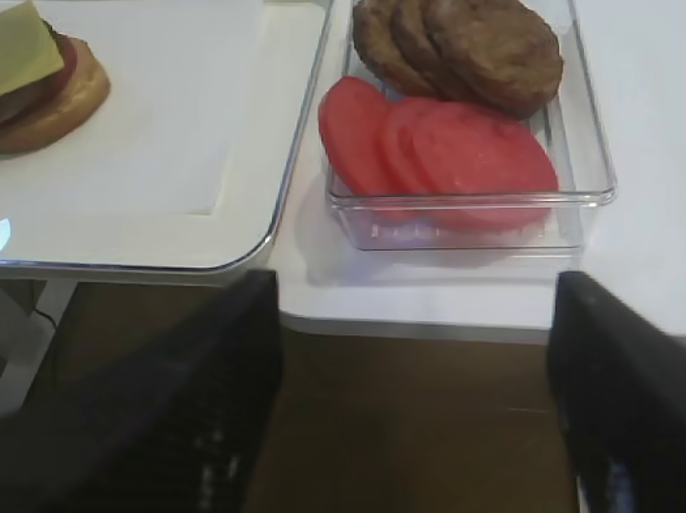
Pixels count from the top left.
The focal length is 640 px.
Does reaching the cheese slice seen at <21, 48> mean moving the hand left or right?
a) right
b) left

b) left

what's the forward distance to the cheese slice seen at <21, 48> from the fingertips along the gripper's axis
a) 18.6 cm
b) 27.8 cm

b) 27.8 cm

In the gripper's own coordinates, how far up or down is the cheese slice seen at <21, 48> from its approach axis?

0.4 cm up.

